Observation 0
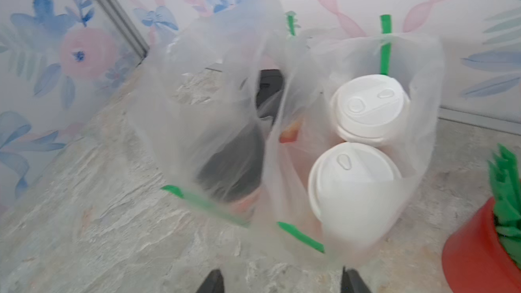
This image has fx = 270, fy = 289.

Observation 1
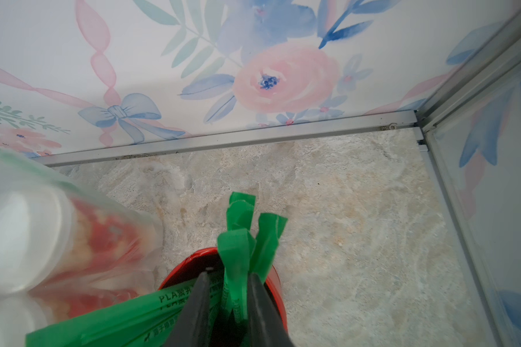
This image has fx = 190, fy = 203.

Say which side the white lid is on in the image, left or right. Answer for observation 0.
right
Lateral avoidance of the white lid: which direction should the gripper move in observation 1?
right
